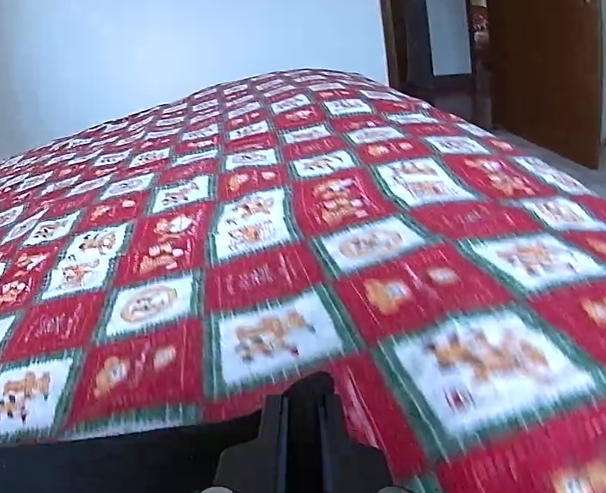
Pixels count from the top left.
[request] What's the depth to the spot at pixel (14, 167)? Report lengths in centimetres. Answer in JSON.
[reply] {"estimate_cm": 115.1}
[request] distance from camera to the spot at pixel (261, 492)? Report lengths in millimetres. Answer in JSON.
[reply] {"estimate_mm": 77}
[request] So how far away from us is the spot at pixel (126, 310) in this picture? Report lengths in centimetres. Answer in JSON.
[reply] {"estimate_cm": 36.4}
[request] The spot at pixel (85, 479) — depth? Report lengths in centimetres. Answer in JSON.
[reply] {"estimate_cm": 17.6}
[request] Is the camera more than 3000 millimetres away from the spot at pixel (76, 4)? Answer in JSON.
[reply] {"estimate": false}
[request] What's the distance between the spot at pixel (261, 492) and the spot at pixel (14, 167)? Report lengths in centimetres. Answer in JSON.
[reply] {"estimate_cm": 139.2}
